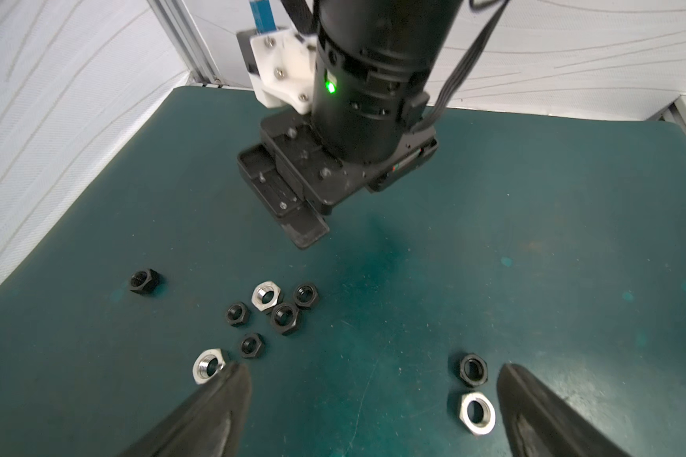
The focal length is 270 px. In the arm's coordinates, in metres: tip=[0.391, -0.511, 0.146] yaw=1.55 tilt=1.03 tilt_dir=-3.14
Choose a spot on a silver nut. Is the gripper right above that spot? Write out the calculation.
Silver nut: at (210, 362)
Going straight down, the gripper lands at: (381, 393)
Error right in the picture ≈ -0.136 m
Error up in the picture ≈ 0.021 m
Picture right, in the arm's axes = (cos(yaw), sin(yaw)) = (cos(1.55), sin(1.55)) = (0.021, 1.000)
Picture up, in the arm's axes = (-sin(yaw), cos(yaw)) = (-1.000, 0.021)
Move = error right × picture right + error up × picture up = -0.136 × (0.021, 1.000) + 0.021 × (-1.000, 0.021) = (-0.024, -0.136) m
New position = tip + move = (0.391, -0.511) + (-0.024, -0.136) = (0.367, -0.647) m
Distance to move = √((-0.024)² + (-0.136)²) = 0.138 m
Lined up (within 0.02 m)? 0.138 ≥ 0.02, so no
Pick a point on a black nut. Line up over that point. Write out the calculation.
Black nut: at (145, 280)
Going straight down, the gripper lands at: (381, 393)
Error right in the picture ≈ -0.223 m
Error up in the picture ≈ 0.088 m
Picture right, in the arm's axes = (cos(yaw), sin(yaw)) = (cos(1.55), sin(1.55)) = (0.021, 1.000)
Picture up, in the arm's axes = (-sin(yaw), cos(yaw)) = (-1.000, 0.021)
Move = error right × picture right + error up × picture up = -0.223 × (0.021, 1.000) + 0.088 × (-1.000, 0.021) = (-0.093, -0.221) m
New position = tip + move = (0.391, -0.511) + (-0.093, -0.221) = (0.298, -0.732) m
Distance to move = √((-0.093)² + (-0.221)²) = 0.240 m
Lined up already (within 0.02 m)? 0.240 ≥ 0.02, so no
